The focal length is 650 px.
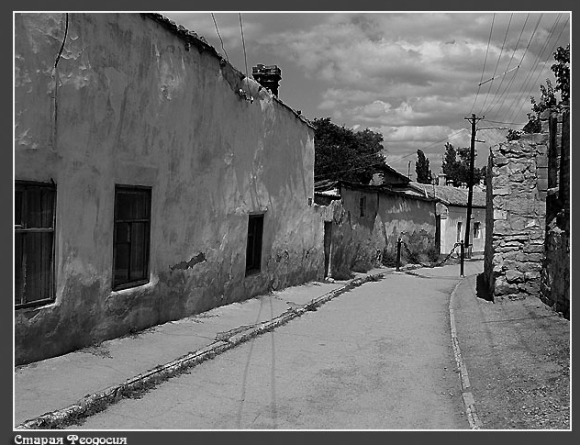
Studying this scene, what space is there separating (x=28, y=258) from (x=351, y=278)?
1320 centimetres

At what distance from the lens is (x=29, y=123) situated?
648cm

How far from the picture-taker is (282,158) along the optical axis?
14.7m

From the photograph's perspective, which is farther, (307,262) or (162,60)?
(307,262)

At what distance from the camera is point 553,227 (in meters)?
10.7

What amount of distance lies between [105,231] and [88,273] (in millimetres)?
596

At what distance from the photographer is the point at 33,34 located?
6.48m

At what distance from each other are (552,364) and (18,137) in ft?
20.3

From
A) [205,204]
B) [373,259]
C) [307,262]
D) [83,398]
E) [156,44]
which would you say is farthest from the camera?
[373,259]

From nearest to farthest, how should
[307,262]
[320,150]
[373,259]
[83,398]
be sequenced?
[83,398]
[307,262]
[373,259]
[320,150]

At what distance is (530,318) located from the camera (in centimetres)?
1013

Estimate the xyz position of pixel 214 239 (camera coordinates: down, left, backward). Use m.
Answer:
(0.28, 1.30, -11.08)

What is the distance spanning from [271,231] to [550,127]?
6037 millimetres

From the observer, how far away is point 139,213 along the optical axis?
350 inches

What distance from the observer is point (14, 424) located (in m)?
5.27

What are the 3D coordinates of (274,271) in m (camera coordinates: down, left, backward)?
(1.09, 0.34, -14.49)

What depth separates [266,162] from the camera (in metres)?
13.7

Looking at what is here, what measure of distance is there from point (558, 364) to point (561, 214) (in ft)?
12.8

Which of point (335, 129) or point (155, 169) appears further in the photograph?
point (335, 129)

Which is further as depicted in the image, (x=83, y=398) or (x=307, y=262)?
(x=307, y=262)

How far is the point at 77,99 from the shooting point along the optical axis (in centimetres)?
722

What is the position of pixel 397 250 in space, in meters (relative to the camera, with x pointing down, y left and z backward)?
(1.05, -4.10, -24.62)

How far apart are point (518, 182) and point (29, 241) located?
877 cm
